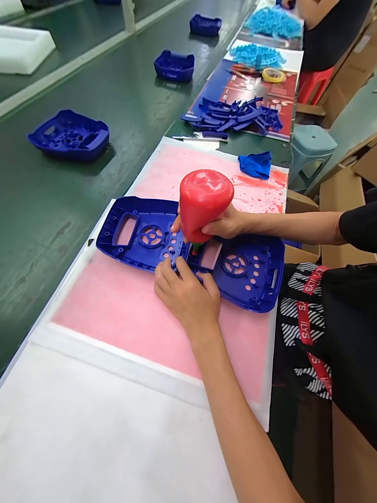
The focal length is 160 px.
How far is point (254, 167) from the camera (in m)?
0.452
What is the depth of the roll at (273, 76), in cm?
76.2
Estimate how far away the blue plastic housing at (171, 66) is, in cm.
71.1
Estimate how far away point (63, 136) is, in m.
0.455
